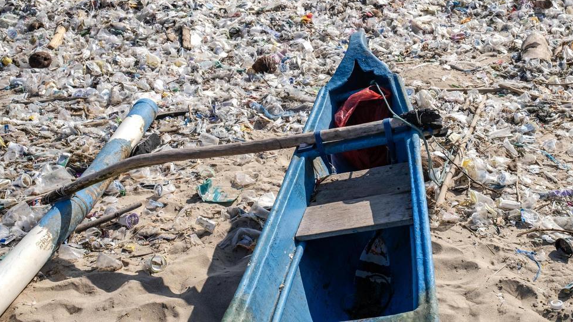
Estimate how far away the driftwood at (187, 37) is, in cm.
668.8
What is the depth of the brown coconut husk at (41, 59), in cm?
626.6
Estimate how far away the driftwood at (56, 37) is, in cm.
671.5
